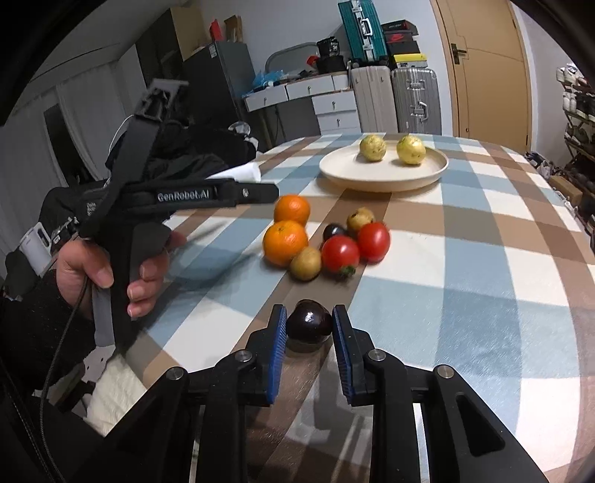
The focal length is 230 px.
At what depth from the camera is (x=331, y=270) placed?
179 mm

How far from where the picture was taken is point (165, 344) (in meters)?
0.166

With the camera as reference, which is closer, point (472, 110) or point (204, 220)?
point (204, 220)

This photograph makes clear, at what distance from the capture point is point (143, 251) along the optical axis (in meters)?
0.139

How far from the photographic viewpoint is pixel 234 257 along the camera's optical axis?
24.4cm

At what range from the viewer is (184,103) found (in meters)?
2.012

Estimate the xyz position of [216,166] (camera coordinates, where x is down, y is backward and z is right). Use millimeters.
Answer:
(-324, -723, -327)

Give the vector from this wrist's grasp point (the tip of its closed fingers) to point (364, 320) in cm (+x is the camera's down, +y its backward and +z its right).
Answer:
(0.8, -2.3, 3.8)

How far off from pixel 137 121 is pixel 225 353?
0.575ft

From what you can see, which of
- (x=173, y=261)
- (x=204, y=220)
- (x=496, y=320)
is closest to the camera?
(x=496, y=320)

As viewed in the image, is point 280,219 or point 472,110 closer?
point 280,219

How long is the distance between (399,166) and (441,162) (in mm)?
74

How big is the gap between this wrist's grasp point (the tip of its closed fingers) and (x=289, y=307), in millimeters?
49

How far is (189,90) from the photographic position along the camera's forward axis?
187.3 cm

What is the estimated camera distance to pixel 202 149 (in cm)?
76.9

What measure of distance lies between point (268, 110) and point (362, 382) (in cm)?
290.5

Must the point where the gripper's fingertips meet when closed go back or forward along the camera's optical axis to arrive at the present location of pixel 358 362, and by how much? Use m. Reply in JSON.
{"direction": "back", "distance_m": 0.054}

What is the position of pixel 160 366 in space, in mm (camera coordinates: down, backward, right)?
(93, -148, -126)

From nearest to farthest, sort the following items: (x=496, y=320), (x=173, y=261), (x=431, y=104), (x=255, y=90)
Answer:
(x=496, y=320), (x=173, y=261), (x=431, y=104), (x=255, y=90)

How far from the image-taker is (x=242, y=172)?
390mm

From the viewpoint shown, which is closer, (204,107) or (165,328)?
(165,328)

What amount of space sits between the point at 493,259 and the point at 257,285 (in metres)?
0.221

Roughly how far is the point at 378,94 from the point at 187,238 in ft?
6.216

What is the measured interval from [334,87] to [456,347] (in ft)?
6.987

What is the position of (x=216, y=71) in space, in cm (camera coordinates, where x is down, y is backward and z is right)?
(-194.4, -164.5, -95.0)

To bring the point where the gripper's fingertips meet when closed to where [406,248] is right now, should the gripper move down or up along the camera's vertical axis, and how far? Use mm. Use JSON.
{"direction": "up", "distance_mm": 44}

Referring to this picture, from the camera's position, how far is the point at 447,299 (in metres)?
0.145
